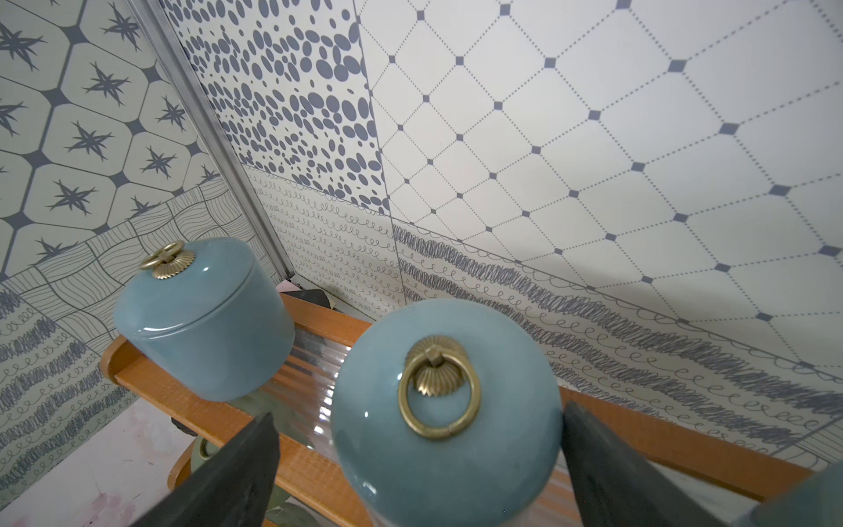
Approach-axis distance from fingertips to the light blue tea canister at (200, 312), please. Tell me briefly.
Approx. 6.3cm.
gripper has to go right for the light blue tea canister at (200, 312)? (Y/N)
N
